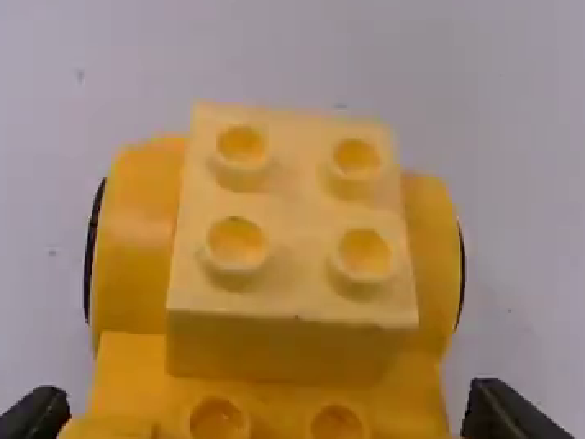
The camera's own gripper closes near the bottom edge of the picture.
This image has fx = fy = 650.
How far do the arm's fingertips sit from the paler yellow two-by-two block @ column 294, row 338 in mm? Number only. 18
